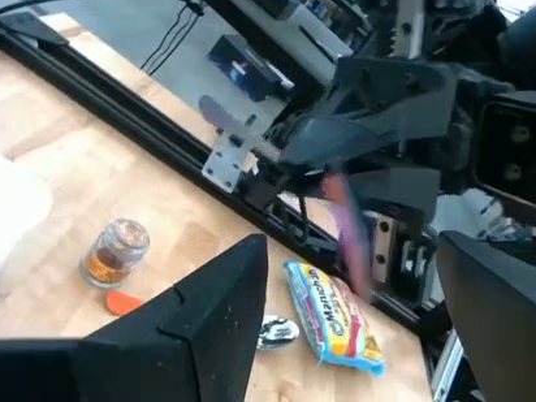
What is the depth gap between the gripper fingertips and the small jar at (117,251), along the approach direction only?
21.2 cm along the approach axis.

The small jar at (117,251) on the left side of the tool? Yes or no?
Yes.

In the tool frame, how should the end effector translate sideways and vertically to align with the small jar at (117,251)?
You'd move 17.3 cm left and 12.8 cm down.

